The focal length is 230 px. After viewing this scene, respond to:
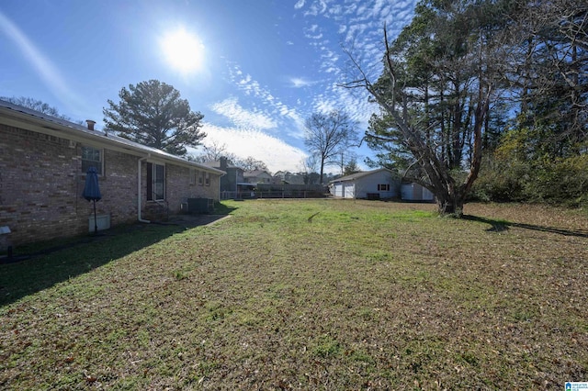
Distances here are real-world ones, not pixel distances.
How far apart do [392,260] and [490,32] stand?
488 inches

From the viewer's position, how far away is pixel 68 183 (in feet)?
18.8

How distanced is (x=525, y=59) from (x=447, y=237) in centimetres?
783

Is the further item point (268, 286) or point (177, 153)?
point (177, 153)

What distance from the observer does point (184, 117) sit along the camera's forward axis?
2567 cm

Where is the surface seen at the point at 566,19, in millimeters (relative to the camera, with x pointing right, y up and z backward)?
(9795, 6326, -8297)

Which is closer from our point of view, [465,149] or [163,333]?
[163,333]

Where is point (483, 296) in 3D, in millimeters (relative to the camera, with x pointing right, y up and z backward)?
(2691, -1440, -3273)

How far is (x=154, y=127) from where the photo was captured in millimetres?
24672

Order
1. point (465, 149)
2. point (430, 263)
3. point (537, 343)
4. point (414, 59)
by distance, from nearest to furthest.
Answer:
point (537, 343), point (430, 263), point (414, 59), point (465, 149)

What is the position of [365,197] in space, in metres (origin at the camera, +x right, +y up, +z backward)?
(8.95, -0.29, -29.02)

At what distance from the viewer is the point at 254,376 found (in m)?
1.85

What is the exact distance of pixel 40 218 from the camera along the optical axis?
5.17 meters

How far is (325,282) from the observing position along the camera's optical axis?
3.67 m

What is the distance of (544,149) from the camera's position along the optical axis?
1257 centimetres

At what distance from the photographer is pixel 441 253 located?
5.34 metres

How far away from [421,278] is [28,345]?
194 inches

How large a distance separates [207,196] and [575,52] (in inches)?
771

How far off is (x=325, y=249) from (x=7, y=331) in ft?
15.9

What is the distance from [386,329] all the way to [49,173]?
745 cm

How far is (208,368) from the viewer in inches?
75.8

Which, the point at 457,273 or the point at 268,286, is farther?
the point at 457,273

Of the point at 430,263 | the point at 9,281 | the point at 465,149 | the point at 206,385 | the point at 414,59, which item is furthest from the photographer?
the point at 465,149
